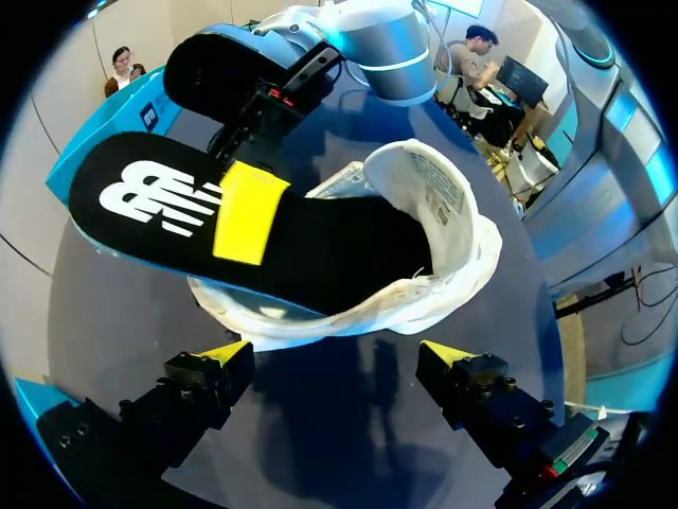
the spot at pixel (x=249, y=418) observed depth: 160 mm
the spot at pixel (x=489, y=110) observed depth: 1225 mm
the spot at pixel (x=148, y=238) observed depth: 59 mm
the spot at pixel (x=495, y=150) observed depth: 1655 mm
